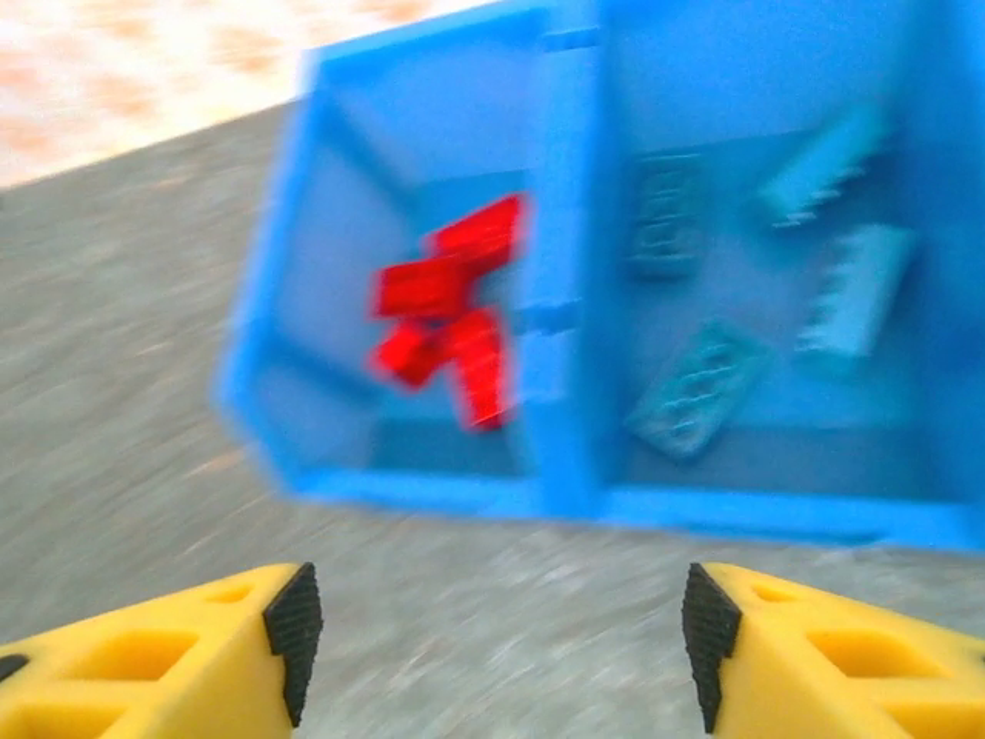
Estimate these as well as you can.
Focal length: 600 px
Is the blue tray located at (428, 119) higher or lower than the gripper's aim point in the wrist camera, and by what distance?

Up: 4.7 cm.

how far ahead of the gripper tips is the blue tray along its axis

31.7 cm.

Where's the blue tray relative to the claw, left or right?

Left.

